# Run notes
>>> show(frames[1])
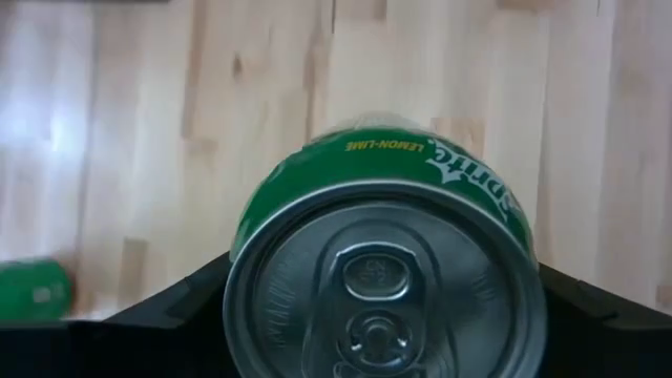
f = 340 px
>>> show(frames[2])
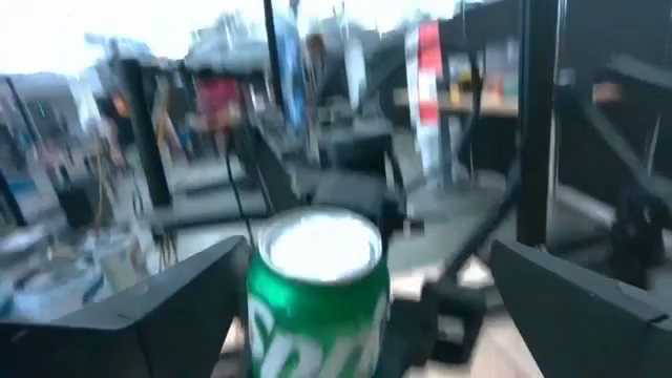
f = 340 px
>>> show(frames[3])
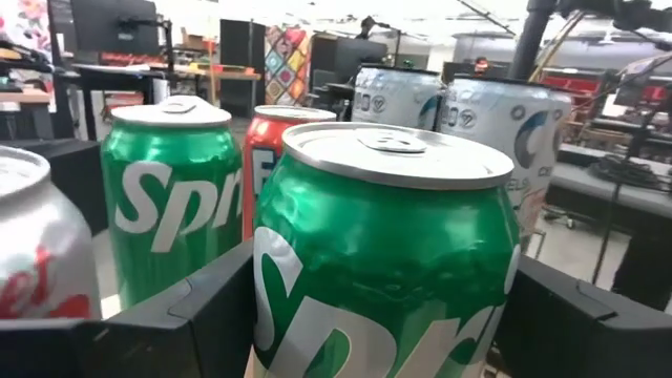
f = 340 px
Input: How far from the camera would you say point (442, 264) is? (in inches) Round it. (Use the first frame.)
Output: Point (442, 264) has a depth from the camera of 3 inches.
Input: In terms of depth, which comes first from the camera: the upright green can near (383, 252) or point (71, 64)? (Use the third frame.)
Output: Between the upright green can near (383, 252) and point (71, 64), the one that comes first in depth is the upright green can near (383, 252).
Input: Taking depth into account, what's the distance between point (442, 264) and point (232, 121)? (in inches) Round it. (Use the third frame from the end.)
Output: The straight-line distance between point (442, 264) and point (232, 121) is 11 inches.
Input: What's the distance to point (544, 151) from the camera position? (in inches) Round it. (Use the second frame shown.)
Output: Point (544, 151) lies at roughly 19 inches from the camera.
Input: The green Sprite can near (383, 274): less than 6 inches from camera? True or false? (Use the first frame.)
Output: True
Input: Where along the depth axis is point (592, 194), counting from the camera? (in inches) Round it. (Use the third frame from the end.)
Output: Point (592, 194) sits 10 inches from the camera.
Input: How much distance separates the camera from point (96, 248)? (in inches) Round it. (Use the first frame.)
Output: Measured from the camera, point (96, 248) is 12 inches away.
